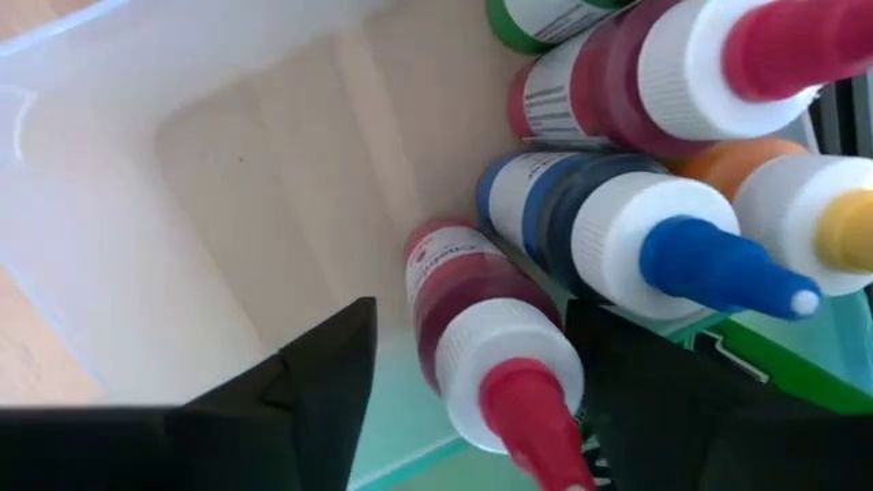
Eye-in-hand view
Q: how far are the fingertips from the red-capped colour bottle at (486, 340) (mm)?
Roughly 31 mm.

